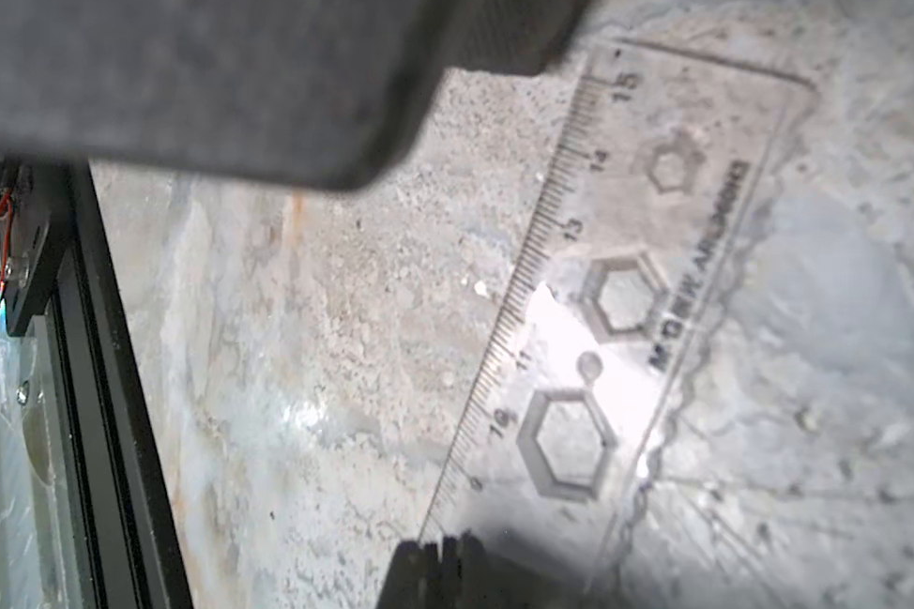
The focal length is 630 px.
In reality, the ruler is 26 mm wide.
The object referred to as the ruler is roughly 65 mm long.
